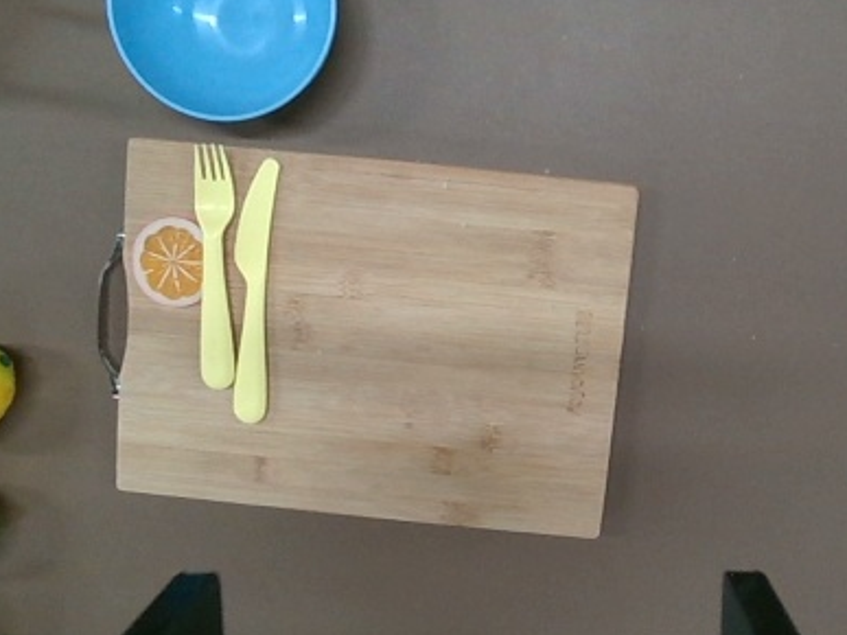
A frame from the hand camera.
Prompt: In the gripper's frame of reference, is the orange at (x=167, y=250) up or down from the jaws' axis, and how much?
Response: It's 4.0 cm up in the gripper's frame.

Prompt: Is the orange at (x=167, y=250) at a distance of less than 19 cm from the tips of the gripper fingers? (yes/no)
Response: no

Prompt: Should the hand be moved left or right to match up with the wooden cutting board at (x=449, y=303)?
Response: Confirmed: left.

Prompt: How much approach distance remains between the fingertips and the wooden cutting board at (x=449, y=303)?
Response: 39.0 cm more.

